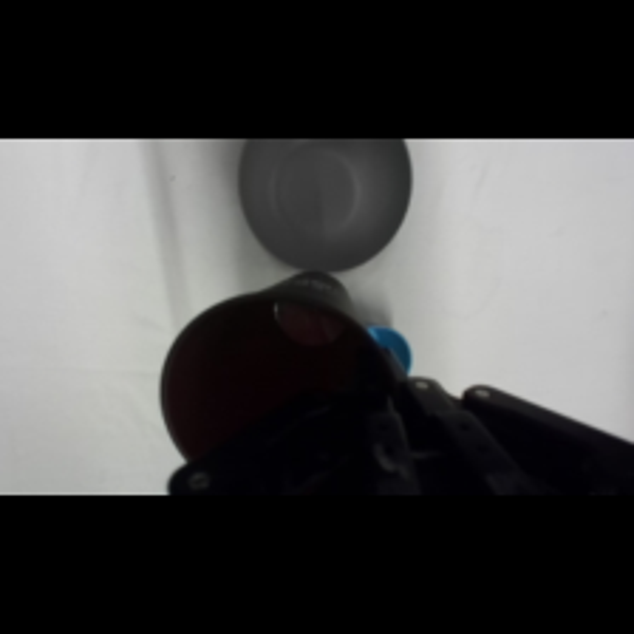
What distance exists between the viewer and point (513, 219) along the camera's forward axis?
0.434 m

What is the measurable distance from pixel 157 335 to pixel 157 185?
17.2cm

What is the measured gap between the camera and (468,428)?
0.292 feet

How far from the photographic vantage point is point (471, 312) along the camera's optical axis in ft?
1.488

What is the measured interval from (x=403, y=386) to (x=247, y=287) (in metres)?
0.324

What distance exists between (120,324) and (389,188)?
0.346 m

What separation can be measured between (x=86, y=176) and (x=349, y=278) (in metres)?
0.313

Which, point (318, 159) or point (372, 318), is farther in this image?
point (372, 318)

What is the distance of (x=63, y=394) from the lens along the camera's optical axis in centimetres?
41.4

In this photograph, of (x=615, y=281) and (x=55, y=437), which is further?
(x=615, y=281)

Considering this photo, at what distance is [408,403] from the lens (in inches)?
4.43

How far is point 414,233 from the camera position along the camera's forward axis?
0.423 meters

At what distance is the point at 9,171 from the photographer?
0.361m

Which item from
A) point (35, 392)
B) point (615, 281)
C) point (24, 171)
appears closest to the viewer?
point (24, 171)

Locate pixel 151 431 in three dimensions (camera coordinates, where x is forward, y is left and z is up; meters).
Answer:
(0.437, 0.213, -0.141)

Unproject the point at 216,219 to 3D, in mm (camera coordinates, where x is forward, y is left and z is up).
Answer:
(394, 117, 118)

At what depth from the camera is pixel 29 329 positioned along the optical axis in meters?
0.395

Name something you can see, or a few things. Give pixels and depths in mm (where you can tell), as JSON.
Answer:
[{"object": "brown cup", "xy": [261, 372]}, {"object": "grey bowl", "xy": [324, 196], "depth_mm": 394}, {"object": "blue cup", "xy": [389, 346]}]
